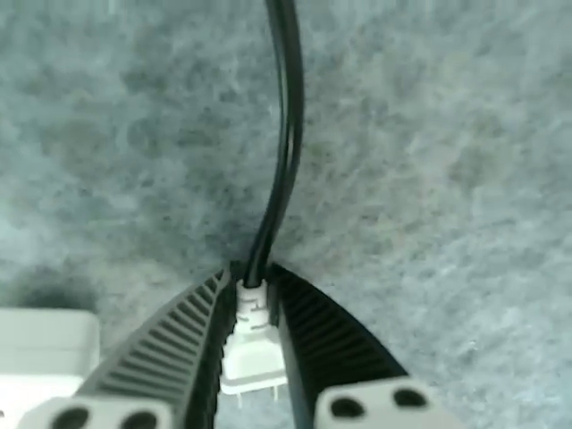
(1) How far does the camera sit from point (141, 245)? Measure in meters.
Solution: 0.12 meters
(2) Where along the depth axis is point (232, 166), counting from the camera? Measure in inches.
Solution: 4 inches
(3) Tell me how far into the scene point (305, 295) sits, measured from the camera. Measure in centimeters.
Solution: 11 centimeters
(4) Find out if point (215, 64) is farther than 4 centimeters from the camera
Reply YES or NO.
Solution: YES
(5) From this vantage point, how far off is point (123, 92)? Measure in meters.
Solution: 0.10 meters
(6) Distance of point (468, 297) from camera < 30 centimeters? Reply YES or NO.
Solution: YES
